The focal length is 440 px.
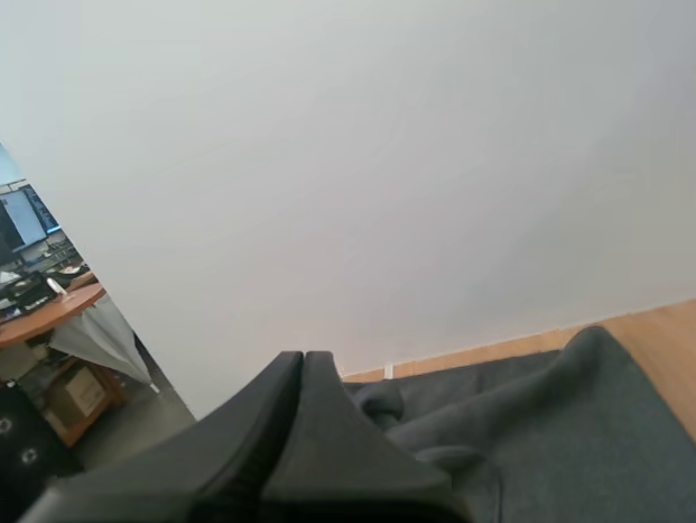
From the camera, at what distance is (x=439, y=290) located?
0.556m

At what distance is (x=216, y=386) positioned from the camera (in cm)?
68.9

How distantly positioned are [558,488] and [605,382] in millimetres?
114

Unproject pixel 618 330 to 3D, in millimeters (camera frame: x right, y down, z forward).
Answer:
(282, 72, 449)

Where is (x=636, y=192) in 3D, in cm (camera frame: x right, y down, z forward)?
(31.3, -7.5, 46.6)

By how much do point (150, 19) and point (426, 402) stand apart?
0.482 metres

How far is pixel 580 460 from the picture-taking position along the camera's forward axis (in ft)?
1.095

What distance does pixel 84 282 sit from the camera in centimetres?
216.1

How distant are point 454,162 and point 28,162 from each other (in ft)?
1.656

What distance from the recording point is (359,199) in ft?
1.654

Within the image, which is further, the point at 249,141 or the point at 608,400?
the point at 249,141

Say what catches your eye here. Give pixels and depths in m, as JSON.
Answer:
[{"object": "crumpled cloth", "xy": [535, 425], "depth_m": 0.376}]

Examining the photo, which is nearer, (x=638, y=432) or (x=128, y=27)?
(x=638, y=432)

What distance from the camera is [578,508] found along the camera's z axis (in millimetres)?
304

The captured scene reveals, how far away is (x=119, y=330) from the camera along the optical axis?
2.203m

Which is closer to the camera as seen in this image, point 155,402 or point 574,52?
point 574,52

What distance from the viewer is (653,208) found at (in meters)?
0.472

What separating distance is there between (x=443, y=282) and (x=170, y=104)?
37.7 centimetres
